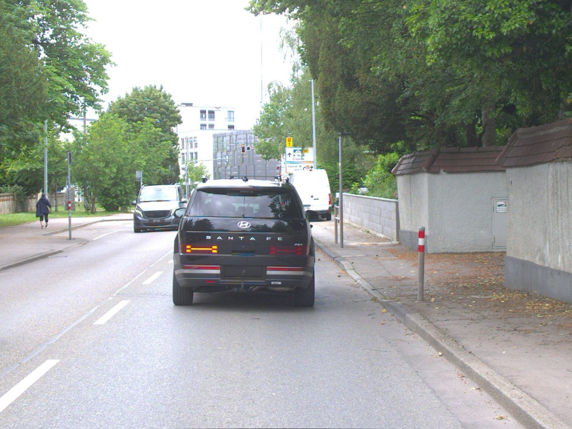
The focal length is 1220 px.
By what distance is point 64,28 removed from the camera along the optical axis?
60282mm

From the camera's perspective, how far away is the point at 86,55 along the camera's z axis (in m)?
59.1

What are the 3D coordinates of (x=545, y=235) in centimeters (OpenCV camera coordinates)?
(348, 28, 1644)

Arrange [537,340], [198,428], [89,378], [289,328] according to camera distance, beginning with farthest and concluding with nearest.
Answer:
[289,328] → [537,340] → [89,378] → [198,428]

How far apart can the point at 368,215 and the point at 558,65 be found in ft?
110

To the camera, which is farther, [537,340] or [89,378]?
[537,340]

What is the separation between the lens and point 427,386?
9.87 metres

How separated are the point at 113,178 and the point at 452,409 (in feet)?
237

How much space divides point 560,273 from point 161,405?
7867 millimetres

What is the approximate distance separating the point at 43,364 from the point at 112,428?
3038 millimetres

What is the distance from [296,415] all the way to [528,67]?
6.03 m

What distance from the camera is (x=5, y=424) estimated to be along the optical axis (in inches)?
320

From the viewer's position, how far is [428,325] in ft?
44.3

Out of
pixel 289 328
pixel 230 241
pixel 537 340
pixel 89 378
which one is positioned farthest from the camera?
pixel 230 241

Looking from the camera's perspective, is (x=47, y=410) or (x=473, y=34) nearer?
(x=47, y=410)

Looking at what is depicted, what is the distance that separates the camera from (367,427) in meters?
8.22

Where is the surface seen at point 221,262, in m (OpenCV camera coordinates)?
(-0.80, 0.59, 15.20)

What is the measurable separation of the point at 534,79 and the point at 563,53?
467 mm

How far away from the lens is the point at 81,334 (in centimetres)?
1325

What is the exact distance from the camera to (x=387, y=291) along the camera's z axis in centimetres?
1908

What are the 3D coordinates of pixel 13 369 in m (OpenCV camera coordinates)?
(-2.39, 1.35, 10.71)

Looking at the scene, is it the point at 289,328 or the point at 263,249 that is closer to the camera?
the point at 289,328

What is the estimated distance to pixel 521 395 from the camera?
8887mm
